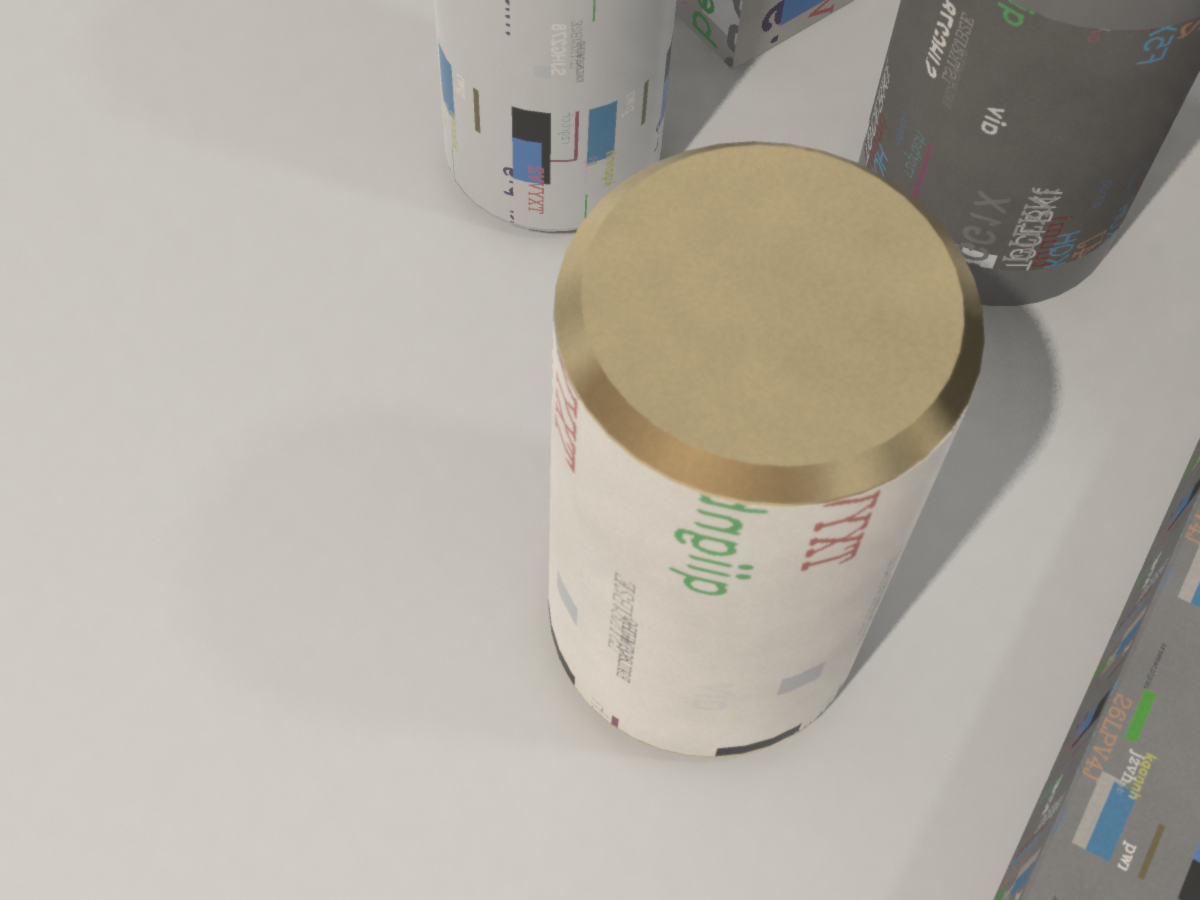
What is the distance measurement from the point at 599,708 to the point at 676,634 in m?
0.058

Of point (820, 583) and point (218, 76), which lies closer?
point (820, 583)

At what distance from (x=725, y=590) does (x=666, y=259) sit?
54 mm

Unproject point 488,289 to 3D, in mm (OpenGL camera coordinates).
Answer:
(-26, 38, -401)

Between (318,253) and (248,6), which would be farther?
(248,6)

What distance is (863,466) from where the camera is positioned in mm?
244

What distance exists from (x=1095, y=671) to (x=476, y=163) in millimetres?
178

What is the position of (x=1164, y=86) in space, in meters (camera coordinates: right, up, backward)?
(0.114, 0.073, -0.341)

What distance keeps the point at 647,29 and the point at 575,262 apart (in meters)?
0.114

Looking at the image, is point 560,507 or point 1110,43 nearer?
point 560,507

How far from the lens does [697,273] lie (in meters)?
0.257

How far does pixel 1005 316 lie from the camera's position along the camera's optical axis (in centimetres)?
40.2

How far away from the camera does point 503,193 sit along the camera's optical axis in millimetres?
396

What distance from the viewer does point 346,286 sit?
0.400 meters

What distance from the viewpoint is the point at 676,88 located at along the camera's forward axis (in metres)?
0.432

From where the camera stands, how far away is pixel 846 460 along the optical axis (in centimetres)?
24.3

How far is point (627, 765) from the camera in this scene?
1.136ft
